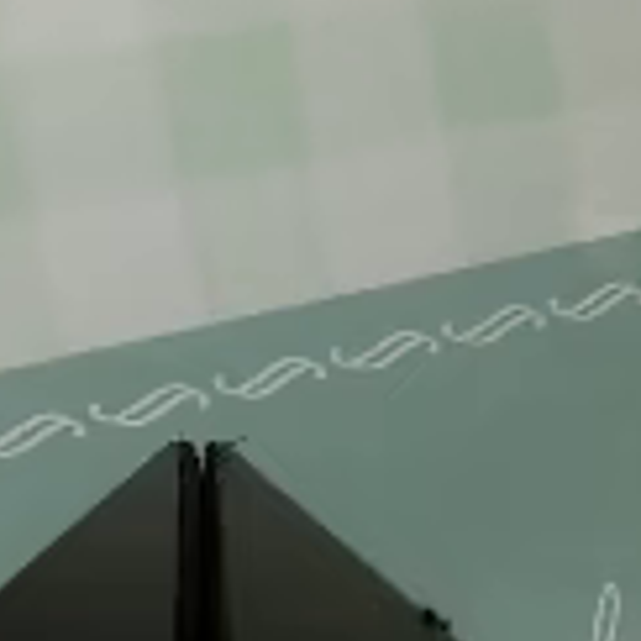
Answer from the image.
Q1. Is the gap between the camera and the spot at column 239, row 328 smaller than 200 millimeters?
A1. no

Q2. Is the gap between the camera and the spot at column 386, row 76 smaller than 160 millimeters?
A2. no

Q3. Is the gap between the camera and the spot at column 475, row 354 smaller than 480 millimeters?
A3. yes

